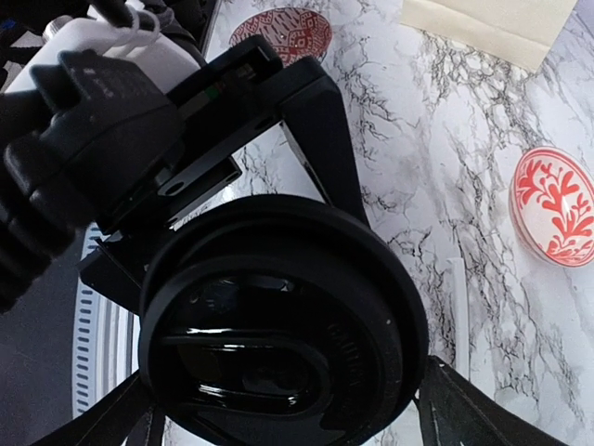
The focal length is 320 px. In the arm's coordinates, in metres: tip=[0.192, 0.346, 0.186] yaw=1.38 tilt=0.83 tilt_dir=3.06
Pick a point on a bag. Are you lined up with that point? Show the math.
Bag: pixel (518, 32)
Spot straight below the gripper: (292, 383)
Gap right in the image ≈ 0.279 m
Gap up in the image ≈ 0.333 m
Image right, in the arm's axes = (cos(yaw), sin(yaw)) = (cos(1.38), sin(1.38)) = (0.190, 0.982)
Image up, in the arm's axes = (-sin(yaw), cos(yaw)) = (-0.982, 0.190)
Move = gap right * image right + gap up * image up = 0.279 * (0.190, 0.982) + 0.333 * (-0.982, 0.190) = (-0.274, 0.337) m
Goal = tip + move = (0.192, 0.346) + (-0.274, 0.337) = (-0.082, 0.683) m
Distance to move = sqrt((-0.274)^2 + 0.337^2) = 0.434 m
Lined up (within 0.02 m)? 0.434 >= 0.02, so no
